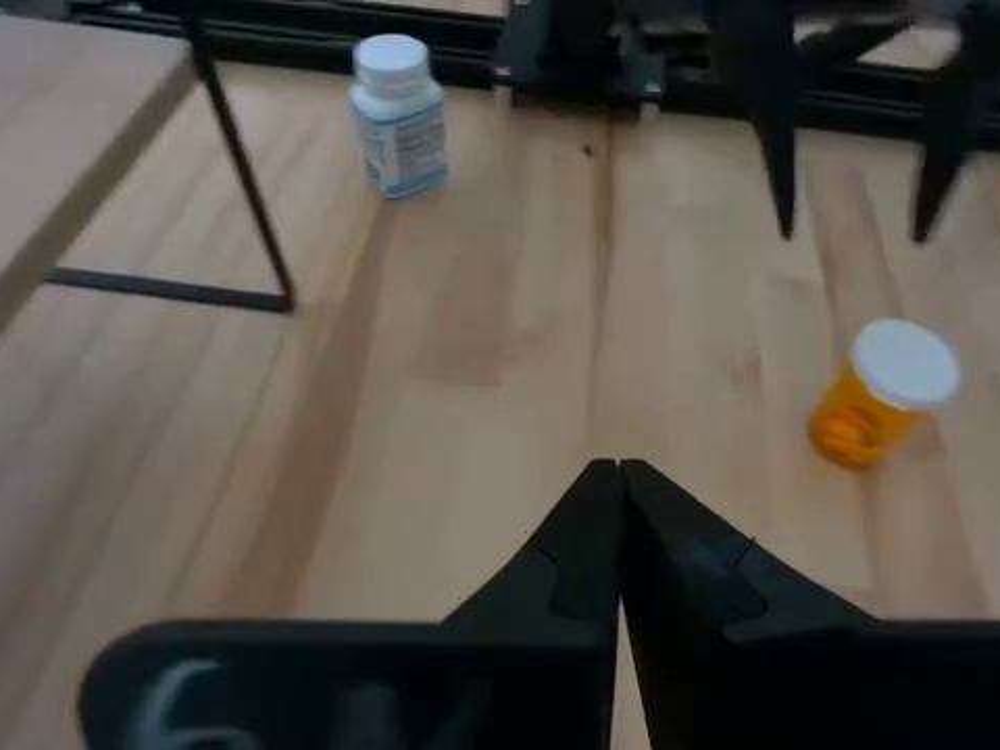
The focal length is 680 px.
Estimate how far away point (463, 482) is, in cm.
31.1
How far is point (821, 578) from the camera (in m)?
0.297
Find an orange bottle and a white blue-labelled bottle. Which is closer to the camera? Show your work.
Orange bottle: pixel (901, 371), depth ~ 28.6 cm
White blue-labelled bottle: pixel (396, 90), depth ~ 37.2 cm
Compare the depths: 28.6 < 37.2
Answer: orange bottle
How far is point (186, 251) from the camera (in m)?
0.384
